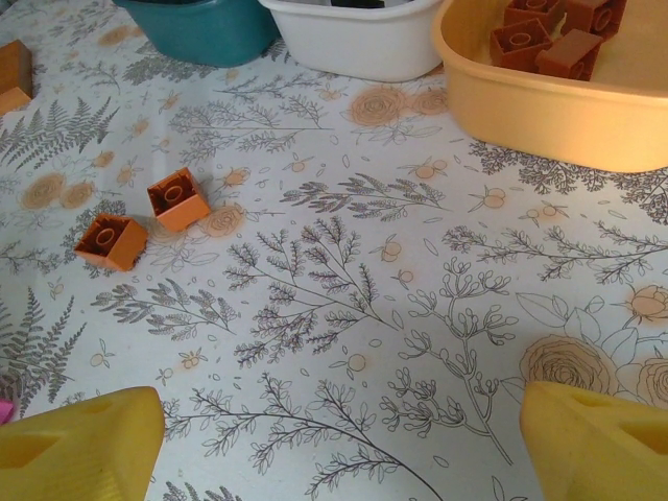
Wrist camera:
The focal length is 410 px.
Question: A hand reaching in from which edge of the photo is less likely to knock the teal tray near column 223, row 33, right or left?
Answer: right

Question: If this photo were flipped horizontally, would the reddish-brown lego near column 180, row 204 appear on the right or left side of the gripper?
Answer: right

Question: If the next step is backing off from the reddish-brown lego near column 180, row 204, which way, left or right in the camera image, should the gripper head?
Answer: right

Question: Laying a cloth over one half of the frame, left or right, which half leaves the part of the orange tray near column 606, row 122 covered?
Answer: right

